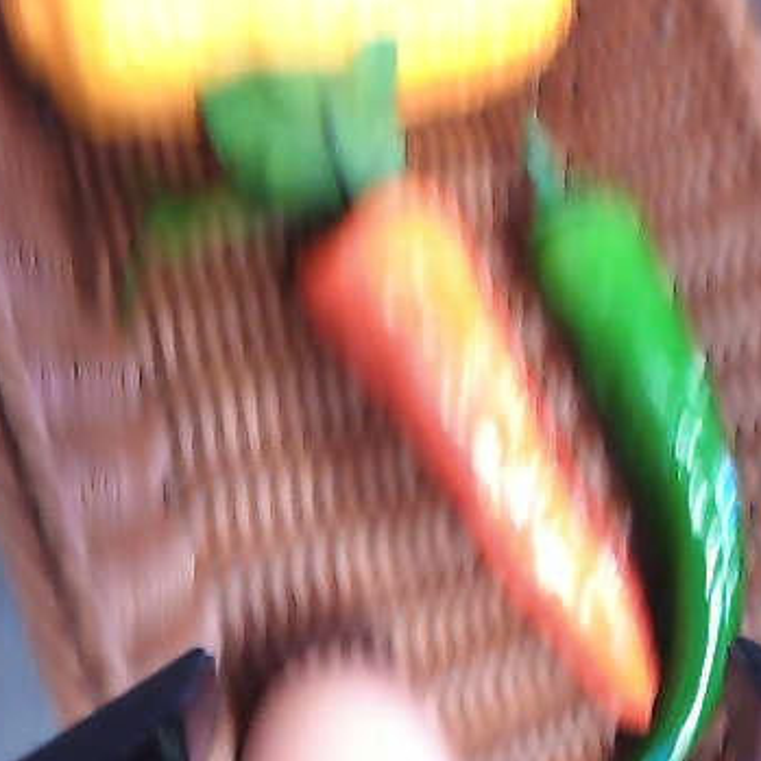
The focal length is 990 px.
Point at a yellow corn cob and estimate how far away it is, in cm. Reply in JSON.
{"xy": [136, 7], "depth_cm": 19.1}
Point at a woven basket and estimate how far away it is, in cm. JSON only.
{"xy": [192, 480], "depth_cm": 23.0}
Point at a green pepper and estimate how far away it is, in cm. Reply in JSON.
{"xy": [605, 284], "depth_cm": 24.4}
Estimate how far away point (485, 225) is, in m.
0.27
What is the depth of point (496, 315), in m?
0.23
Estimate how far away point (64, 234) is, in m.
0.21
